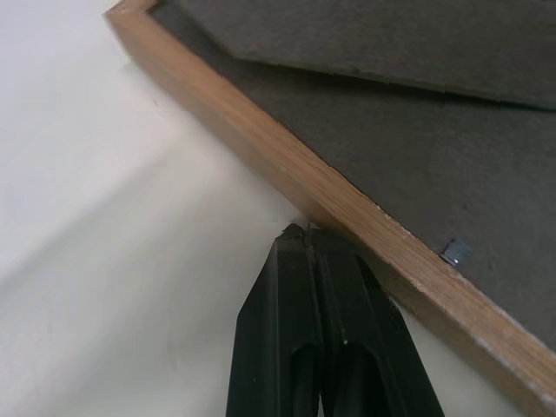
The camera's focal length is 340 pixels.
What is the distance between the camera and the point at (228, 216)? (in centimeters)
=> The depth is 10.5cm.
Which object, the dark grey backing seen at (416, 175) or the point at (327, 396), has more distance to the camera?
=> Farther: the dark grey backing seen at (416, 175)
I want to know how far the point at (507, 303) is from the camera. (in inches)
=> Roughly 3.0in from the viewpoint.
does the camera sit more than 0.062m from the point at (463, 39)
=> Yes.
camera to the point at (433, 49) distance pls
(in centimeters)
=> Around 9.2cm.
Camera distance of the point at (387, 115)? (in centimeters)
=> Estimated at 9.1cm.
